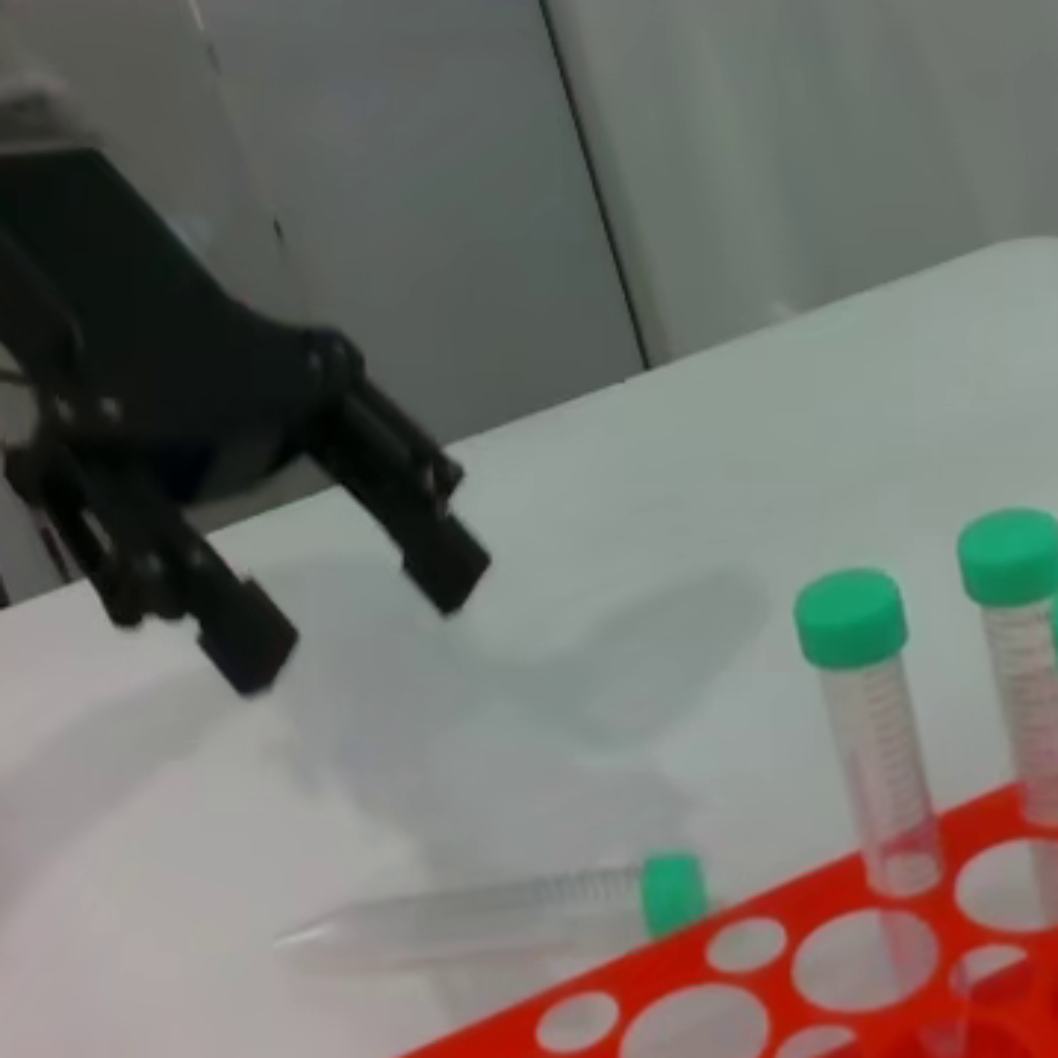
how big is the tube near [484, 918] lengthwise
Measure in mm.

I'd put the tube near [484, 918] at 116 mm.

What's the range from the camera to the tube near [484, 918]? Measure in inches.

I'd say 18.8 in.

